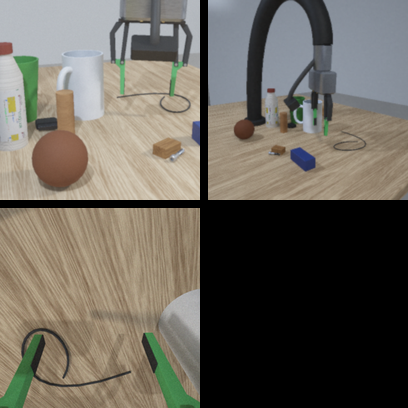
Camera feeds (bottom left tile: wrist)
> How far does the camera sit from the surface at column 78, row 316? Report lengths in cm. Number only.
16
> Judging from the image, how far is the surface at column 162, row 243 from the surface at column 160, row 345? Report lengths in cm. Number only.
13
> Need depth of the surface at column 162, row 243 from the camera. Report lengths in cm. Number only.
13
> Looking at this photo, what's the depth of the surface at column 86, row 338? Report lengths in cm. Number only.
18
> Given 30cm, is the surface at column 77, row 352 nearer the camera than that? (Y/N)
Y
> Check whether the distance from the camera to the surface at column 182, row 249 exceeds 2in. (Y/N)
Y
